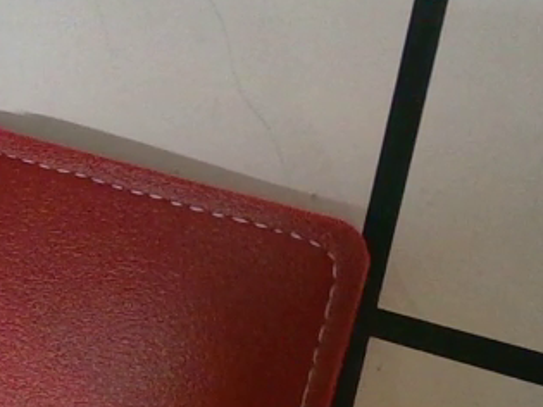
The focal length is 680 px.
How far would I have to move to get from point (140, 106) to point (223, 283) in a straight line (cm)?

2.8

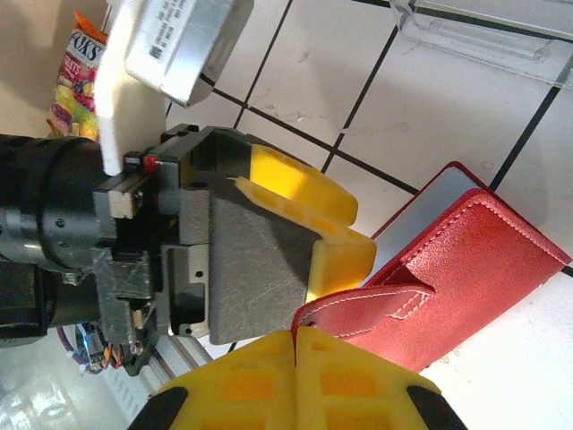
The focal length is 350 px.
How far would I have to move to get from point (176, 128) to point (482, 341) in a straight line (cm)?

19.2

